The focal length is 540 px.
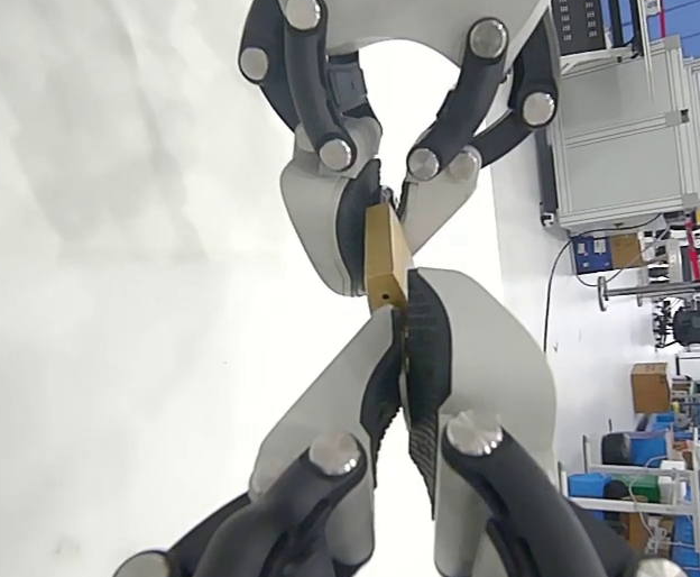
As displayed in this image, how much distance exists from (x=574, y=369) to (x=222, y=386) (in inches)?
147.95

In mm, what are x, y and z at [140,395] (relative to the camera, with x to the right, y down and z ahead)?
(-78, 41, 205)

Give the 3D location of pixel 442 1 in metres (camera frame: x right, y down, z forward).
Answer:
(0.022, -0.066, 0.123)

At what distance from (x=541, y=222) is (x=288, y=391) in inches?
127.89

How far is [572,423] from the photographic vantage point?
3.404 metres

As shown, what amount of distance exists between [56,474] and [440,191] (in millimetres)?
155

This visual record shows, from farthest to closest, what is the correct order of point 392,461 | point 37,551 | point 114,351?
point 392,461
point 114,351
point 37,551

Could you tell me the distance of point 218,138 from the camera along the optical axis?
250 mm

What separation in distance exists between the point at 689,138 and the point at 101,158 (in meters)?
3.381

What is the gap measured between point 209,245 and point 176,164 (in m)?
0.036

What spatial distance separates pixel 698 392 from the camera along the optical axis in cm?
596.0

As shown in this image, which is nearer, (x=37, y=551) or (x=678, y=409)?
(x=37, y=551)

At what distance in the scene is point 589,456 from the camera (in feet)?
12.121

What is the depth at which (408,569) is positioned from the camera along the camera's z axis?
0.335m

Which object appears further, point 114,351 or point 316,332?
point 316,332

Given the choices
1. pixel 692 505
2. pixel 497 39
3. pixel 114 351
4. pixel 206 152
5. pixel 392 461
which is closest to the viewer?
pixel 497 39

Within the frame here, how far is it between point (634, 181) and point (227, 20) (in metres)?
3.259

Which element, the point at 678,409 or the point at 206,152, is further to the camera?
the point at 678,409

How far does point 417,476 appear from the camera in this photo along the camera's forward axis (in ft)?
1.162

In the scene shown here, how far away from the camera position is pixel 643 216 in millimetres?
3028

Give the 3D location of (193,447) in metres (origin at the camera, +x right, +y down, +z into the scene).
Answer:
(-0.063, 0.065, 0.220)

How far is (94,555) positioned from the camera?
0.183 meters

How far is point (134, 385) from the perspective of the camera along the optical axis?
8.01 inches
